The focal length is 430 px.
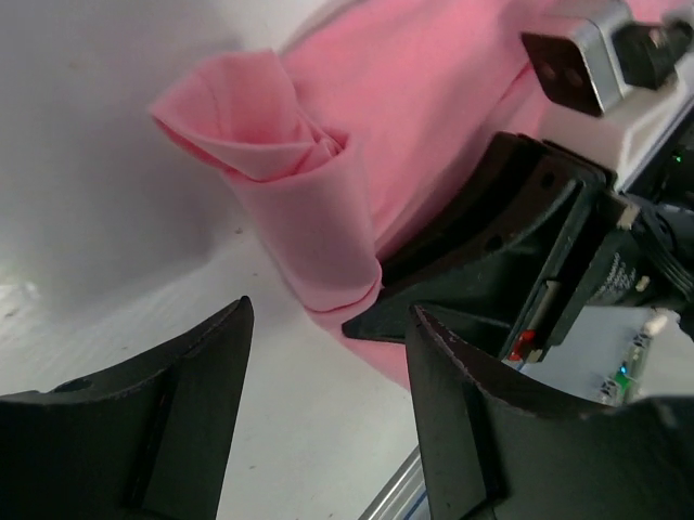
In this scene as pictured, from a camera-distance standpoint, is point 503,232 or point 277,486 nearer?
point 503,232

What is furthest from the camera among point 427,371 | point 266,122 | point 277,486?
point 277,486

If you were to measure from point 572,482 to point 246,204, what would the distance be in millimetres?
123

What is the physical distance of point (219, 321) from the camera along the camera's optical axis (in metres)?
0.121

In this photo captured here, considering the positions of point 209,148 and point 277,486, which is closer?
point 209,148

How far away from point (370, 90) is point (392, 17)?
0.098 feet

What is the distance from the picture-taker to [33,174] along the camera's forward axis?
0.388 ft

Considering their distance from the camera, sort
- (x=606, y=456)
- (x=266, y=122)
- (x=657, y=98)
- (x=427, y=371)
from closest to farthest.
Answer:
(x=606, y=456), (x=427, y=371), (x=266, y=122), (x=657, y=98)

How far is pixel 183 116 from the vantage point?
119mm

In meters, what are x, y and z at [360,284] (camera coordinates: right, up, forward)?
(0.006, -0.009, 0.176)

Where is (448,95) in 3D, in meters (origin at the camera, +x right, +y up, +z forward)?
(0.052, 0.084, 0.213)

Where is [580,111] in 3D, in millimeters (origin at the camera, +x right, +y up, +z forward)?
(103, 67, 184)

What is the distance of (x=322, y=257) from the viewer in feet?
0.530

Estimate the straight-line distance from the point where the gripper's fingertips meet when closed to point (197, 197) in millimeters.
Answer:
63

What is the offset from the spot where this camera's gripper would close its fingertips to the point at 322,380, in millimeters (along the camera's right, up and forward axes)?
(-7, -50, 92)

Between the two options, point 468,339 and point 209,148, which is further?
point 468,339

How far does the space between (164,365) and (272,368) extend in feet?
0.423

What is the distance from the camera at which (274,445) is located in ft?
0.781

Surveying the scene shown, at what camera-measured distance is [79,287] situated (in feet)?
0.453

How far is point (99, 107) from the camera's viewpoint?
0.122 m

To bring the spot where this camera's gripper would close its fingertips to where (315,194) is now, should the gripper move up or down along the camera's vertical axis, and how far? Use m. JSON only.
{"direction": "up", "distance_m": 0.040}

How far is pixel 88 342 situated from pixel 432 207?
0.169 metres

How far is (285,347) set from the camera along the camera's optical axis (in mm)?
212

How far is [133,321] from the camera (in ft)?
0.508

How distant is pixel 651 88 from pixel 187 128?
17.2 centimetres

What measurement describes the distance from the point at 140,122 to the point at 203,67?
2.8cm

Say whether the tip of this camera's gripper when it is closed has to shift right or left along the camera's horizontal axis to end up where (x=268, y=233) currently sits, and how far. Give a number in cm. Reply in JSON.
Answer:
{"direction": "left", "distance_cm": 2.2}
